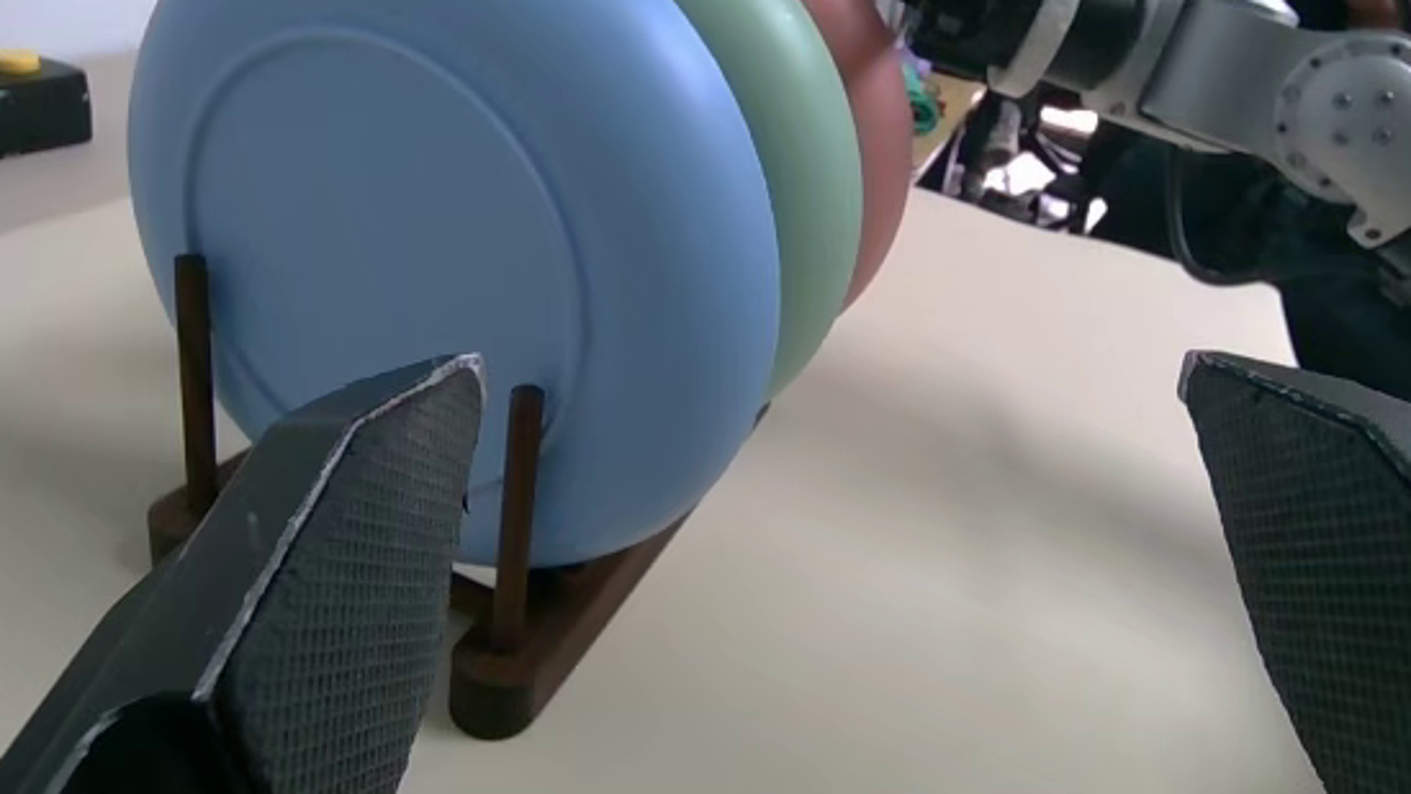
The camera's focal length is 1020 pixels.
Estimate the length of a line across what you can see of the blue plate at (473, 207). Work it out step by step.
Physical size ~ 15.8 cm
Endpoints: (152, 22), (766, 377)
Apparent size = sqrt((766 - 152)**2 + (377 - 22)**2) = 709 px
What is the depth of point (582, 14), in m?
0.197
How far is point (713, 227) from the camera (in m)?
0.209
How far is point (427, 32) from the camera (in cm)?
20.0
